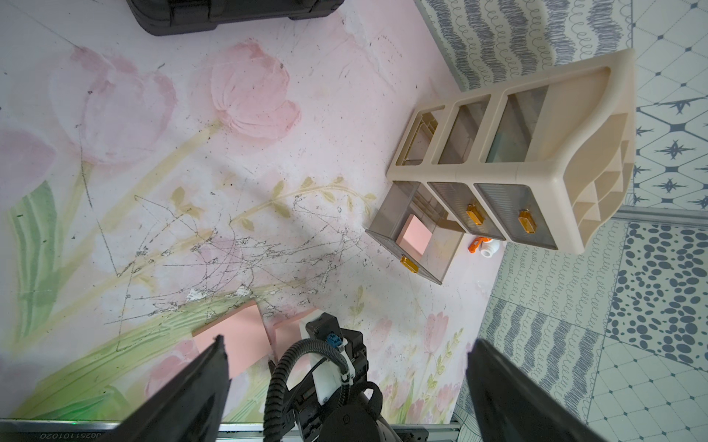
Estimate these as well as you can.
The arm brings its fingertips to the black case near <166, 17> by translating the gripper 0.16 meters to the left, 0.13 meters up and 0.20 meters forward.
